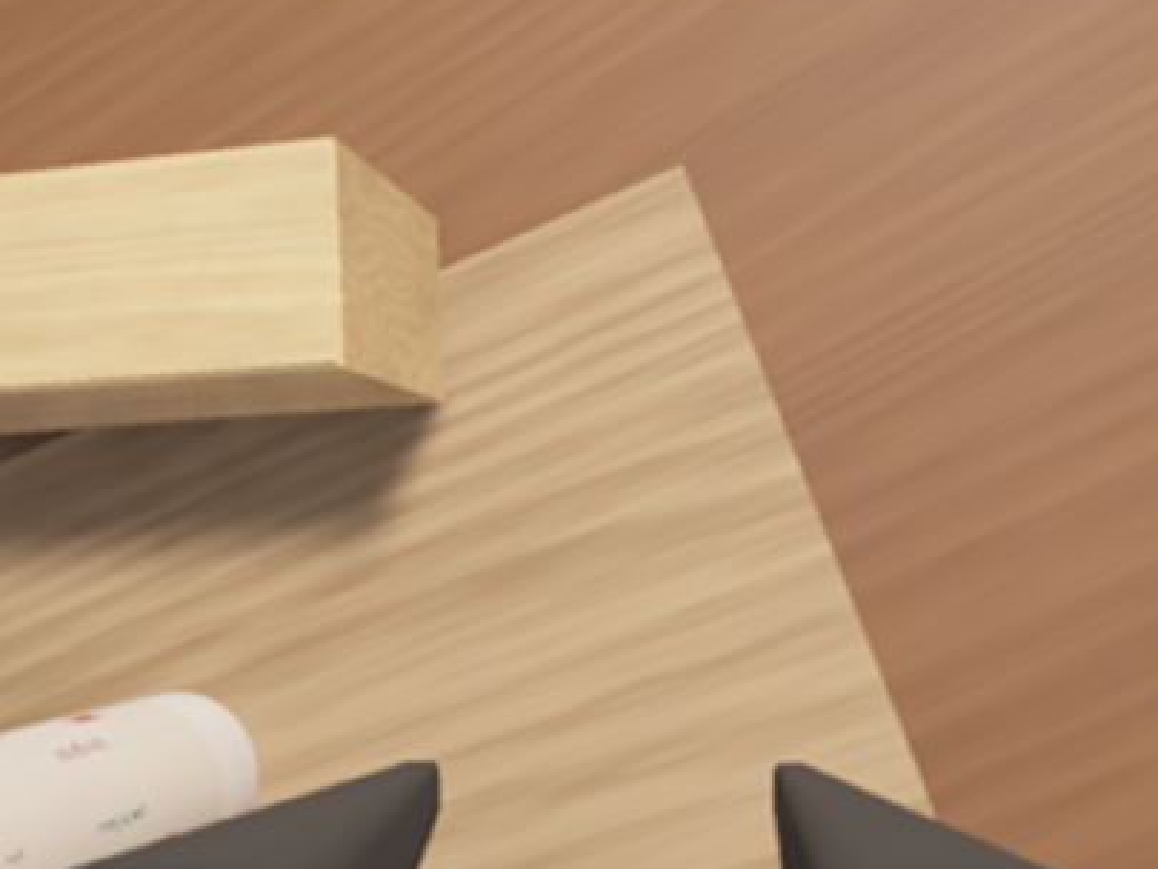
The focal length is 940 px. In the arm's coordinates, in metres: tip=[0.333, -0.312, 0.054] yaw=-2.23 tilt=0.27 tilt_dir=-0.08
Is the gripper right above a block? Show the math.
Block: at (193, 290)
Spot straight below the gripper: (705, 669)
Error right in the image ≈ -0.104 m
Error up in the image ≈ 0.087 m
Image right, in the arm's axes = (cos(yaw), sin(yaw)) = (cos(-2.23), sin(-2.23)) = (-0.612, -0.790)
Image up, in the arm's axes = (-sin(yaw), cos(yaw)) = (0.790, -0.612)
Move = error right · image right + error up · image up = -0.104 · (-0.612, -0.790) + 0.087 · (0.790, -0.612) = (0.132, 0.029) m
Goal = tip + move = (0.333, -0.312) + (0.132, 0.029) = (0.465, -0.283) m
Distance to move = √(0.132² + 0.029²) = 0.135 m
Lined up (within 0.02 m)? 0.135 ≥ 0.02, so no
